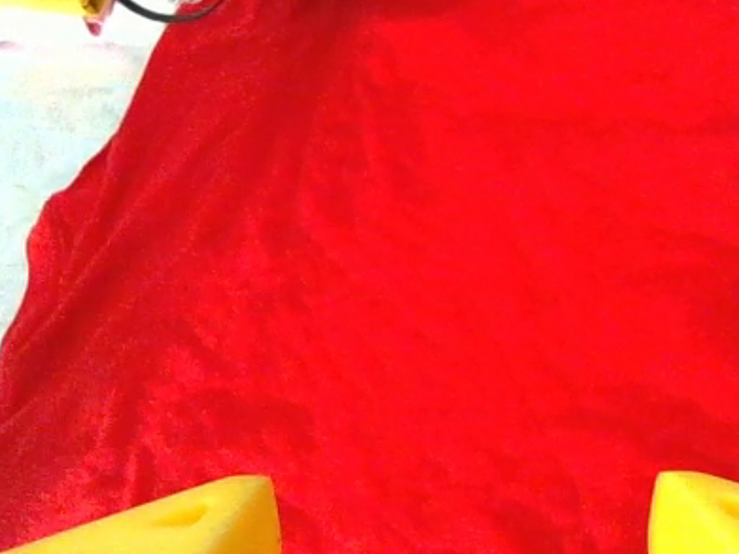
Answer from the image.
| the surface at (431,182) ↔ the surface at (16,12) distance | 411 millimeters |
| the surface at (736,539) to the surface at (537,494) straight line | 222 millimeters |
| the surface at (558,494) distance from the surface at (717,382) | 72 millimeters |
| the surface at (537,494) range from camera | 282 millimeters |
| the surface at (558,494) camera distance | 278 millimeters |
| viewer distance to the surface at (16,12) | 591 millimeters |
